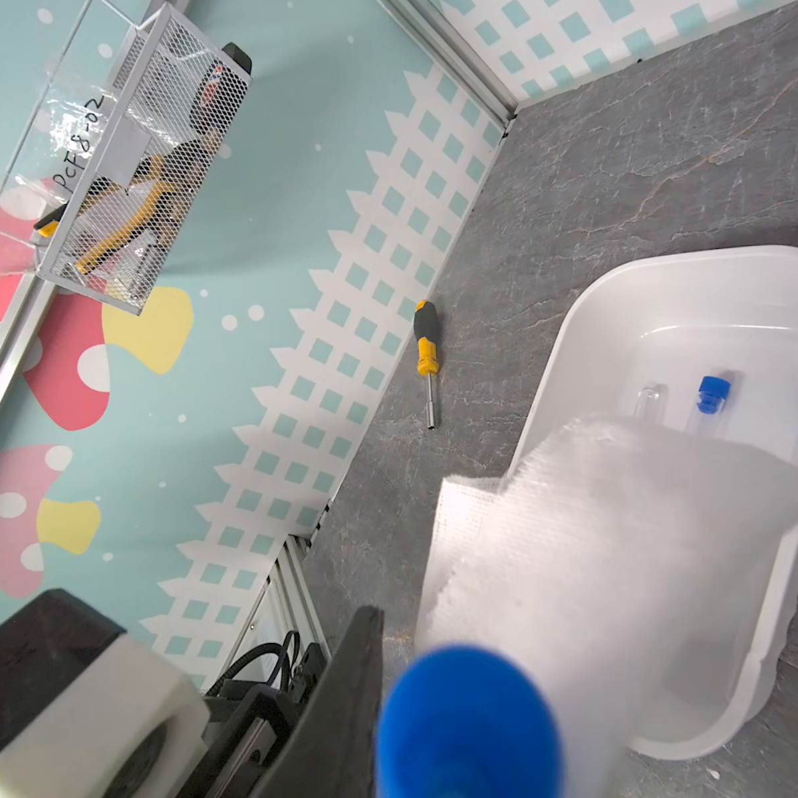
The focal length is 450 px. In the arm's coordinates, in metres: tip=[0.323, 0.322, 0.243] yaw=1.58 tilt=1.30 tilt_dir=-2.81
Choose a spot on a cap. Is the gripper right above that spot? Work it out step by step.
Cap: at (469, 719)
Going straight down, the gripper lands at: (740, 710)
Offset right in the image ≈ 0.022 m (measured in the arm's xy plane; from this camera angle, the point appears left of the landing spot)
Offset up in the image ≈ -0.015 m
Image right, in the arm's axes = (cos(yaw), sin(yaw)) = (cos(1.58), sin(1.58)) = (-0.009, 1.000)
Image up, in the arm's axes = (-sin(yaw), cos(yaw)) = (-1.000, -0.009)
Move = offset right × image right + offset up × image up = 0.022 × (-0.009, 1.000) + (-0.015) × (-1.000, -0.009) = (0.015, 0.022) m
Target = tip + move = (0.323, 0.322) + (0.015, 0.022) = (0.338, 0.344) m
Distance to move = √(0.015² + 0.022²) = 0.027 m
Lined up (within 0.02 m)? 0.027 ≥ 0.02, so no
